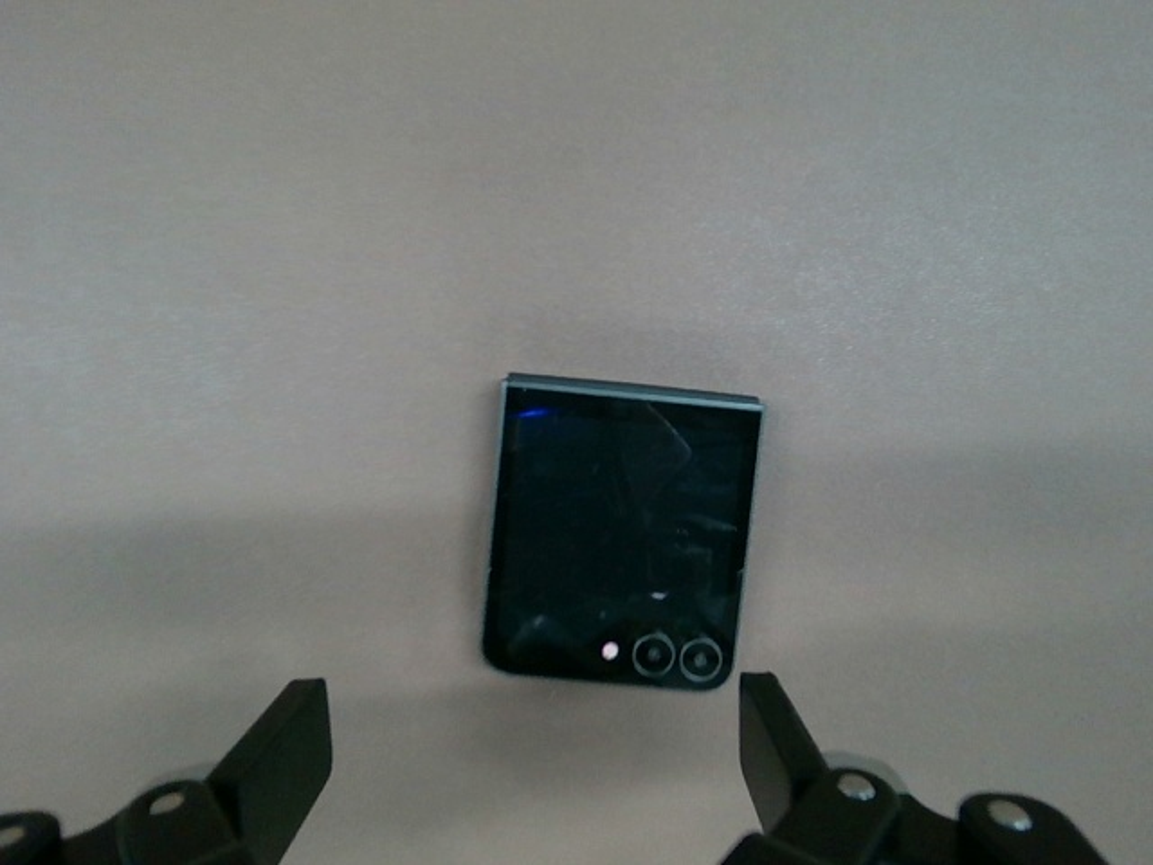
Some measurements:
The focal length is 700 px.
Q1. Quick one: is the black phone under 20 centimeters wide?
A. Yes
B. No
A1. A

Q2. Camera distance of the black phone?
A. 34.5 centimeters
B. 9.9 centimeters
C. 64.4 centimeters
D. 18.5 centimeters
A2. D

